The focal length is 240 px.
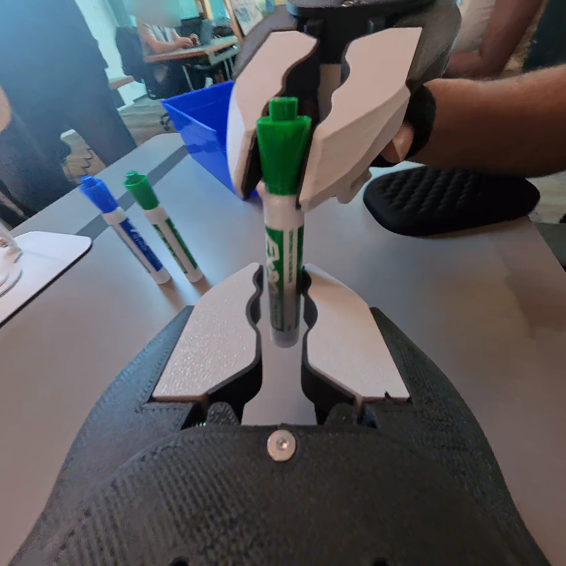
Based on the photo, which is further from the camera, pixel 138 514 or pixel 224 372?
pixel 224 372

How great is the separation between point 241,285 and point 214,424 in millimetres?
60

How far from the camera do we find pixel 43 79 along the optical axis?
0.749 meters

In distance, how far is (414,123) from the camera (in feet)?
0.360

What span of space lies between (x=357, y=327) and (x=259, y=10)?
1424 mm

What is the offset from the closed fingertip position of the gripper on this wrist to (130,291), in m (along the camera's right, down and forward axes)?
(-0.176, 0.019, 0.130)

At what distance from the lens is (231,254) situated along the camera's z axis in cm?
29.5

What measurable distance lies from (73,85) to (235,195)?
3.121 ft

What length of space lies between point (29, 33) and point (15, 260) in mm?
855

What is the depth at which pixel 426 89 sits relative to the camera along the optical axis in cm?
10.7

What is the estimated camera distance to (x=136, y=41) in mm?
2759

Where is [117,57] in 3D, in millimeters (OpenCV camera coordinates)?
(-3130, -4270, 4499)

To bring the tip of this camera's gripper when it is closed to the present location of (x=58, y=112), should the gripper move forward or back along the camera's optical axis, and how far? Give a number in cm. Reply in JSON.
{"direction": "forward", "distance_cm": 68.2}

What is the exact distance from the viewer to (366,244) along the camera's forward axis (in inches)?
10.87

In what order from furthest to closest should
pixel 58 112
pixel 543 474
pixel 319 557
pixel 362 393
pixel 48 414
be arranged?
1. pixel 58 112
2. pixel 48 414
3. pixel 543 474
4. pixel 362 393
5. pixel 319 557

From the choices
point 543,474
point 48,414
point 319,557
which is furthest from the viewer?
point 48,414

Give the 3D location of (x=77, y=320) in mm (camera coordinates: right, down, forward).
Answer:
(-221, 40, 256)

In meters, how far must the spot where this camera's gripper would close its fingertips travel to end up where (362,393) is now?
0.092

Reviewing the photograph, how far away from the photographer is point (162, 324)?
0.238 m

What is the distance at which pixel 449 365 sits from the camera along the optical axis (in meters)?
0.179

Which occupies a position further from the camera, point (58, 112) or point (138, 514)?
point (58, 112)

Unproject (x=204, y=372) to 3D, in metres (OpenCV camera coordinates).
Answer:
(-0.023, 0.026, 0.069)

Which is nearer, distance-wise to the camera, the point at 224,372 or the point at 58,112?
the point at 224,372

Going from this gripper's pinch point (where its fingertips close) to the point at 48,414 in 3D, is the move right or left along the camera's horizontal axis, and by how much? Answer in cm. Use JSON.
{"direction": "left", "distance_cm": 19.0}

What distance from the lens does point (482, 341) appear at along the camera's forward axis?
18.7 cm

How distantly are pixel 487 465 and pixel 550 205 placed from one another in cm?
201.0

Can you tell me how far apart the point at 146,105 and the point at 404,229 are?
6.112m
